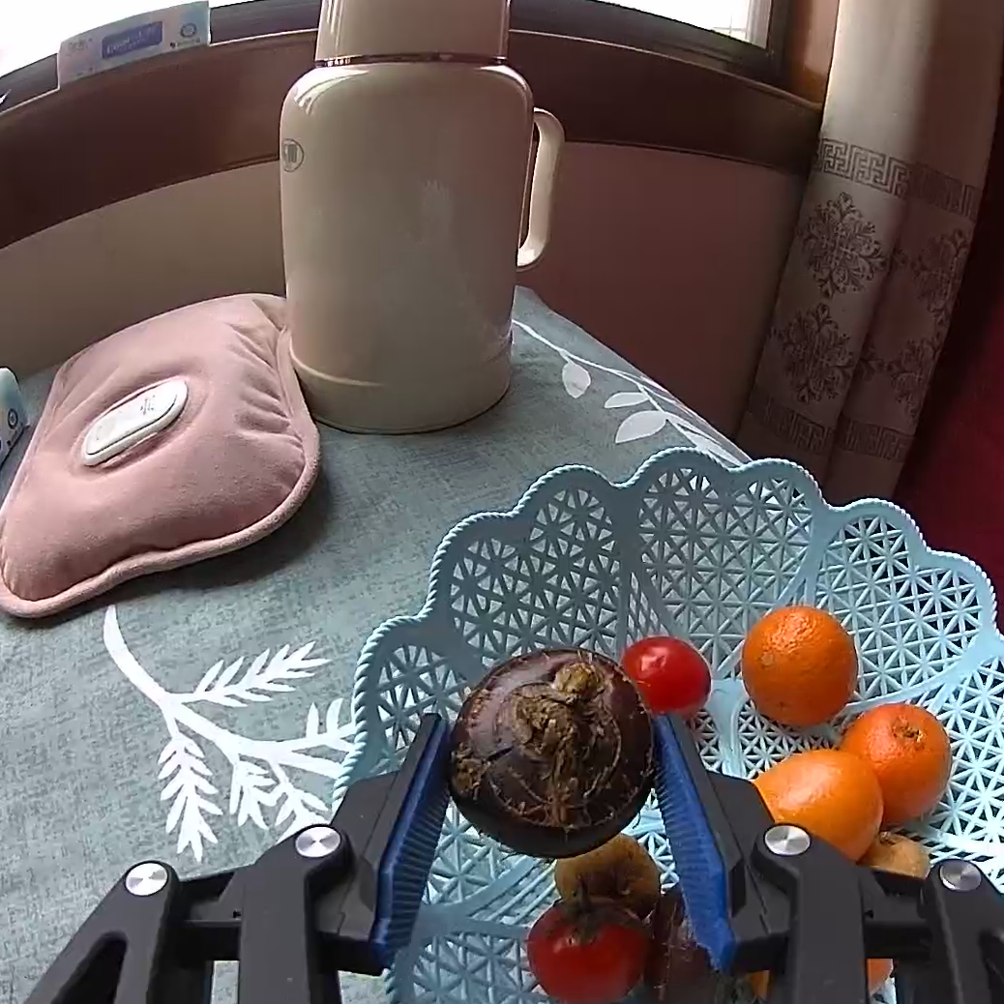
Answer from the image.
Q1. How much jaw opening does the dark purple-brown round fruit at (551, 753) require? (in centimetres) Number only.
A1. 3.8

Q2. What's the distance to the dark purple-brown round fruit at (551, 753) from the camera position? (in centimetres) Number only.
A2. 10.4

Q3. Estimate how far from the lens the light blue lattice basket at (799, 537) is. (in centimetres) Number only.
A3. 20.3

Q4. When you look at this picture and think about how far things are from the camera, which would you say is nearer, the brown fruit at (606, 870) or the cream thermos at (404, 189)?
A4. brown fruit

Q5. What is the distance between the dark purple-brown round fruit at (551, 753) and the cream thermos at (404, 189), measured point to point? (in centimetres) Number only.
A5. 22.8

